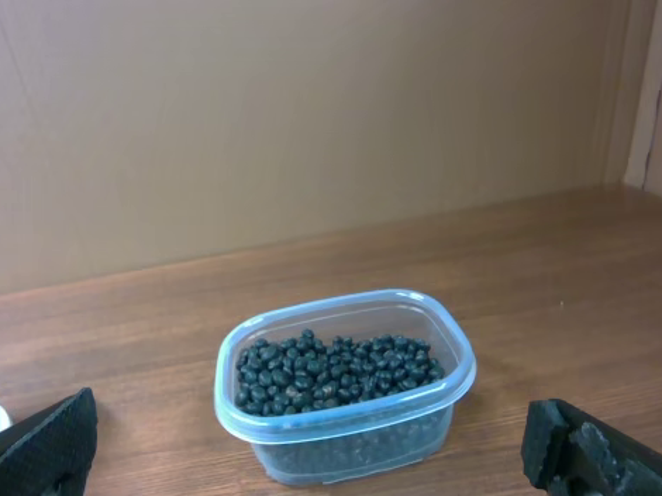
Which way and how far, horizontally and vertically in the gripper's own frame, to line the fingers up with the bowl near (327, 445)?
right 0.005 metres, down 0.137 metres
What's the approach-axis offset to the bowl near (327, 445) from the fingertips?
0.119 metres
